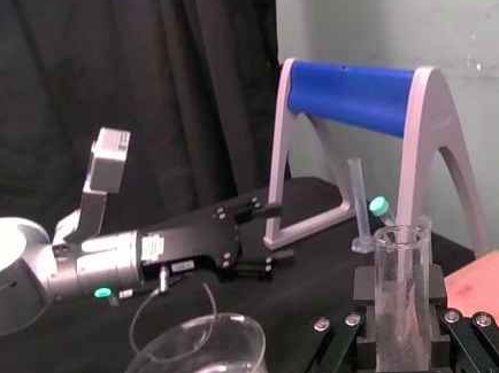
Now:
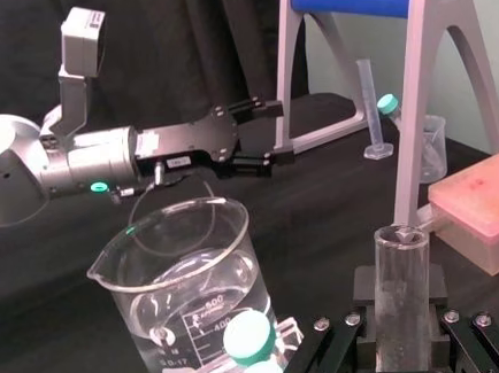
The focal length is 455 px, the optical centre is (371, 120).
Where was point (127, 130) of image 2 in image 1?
[134, 235]
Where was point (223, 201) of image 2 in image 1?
[242, 318]
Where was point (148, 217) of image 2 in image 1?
[166, 333]
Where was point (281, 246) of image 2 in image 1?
[276, 348]
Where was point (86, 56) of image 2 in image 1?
[113, 176]
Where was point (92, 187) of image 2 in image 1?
[96, 293]
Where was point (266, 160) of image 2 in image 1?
[268, 265]
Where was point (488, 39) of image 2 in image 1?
[464, 130]
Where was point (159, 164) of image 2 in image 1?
[163, 269]
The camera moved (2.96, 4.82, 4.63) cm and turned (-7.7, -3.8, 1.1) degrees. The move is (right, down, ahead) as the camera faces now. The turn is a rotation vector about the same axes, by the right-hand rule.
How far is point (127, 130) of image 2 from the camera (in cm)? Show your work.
In image 1: (134, 235)
Lens distortion: small
With the camera's turn undone = (134, 235) rotated by (7.7, 3.8, -1.1) degrees = (178, 173)
Shift in x = 178 - 127 = 51 px
Pixels from centre = 178 - 371 = -193 px
Depth = (focal length * move right - pixels from centre * move ahead) / shift = (455 * 2.96 - (-193) * 4.63) / 51 = (1346.8 - (-893.59)) / 51 = 2240.39 / 51 = 43.9 cm
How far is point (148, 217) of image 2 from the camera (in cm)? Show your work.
In image 1: (166, 333)
Lens distortion: small
With the camera's turn undone = (166, 333) rotated by (7.7, 3.8, -1.1) degrees = (214, 261)
Shift in x = 214 - 148 = 66 px
Pixels from centre = 214 - 371 = -157 px
Depth = (focal length * move right - pixels from centre * move ahead) / shift = (455 * 2.96 - (-157) * 4.63) / 66 = (1346.8 - (-726.91)) / 66 = 2073.71 / 66 = 31.4 cm
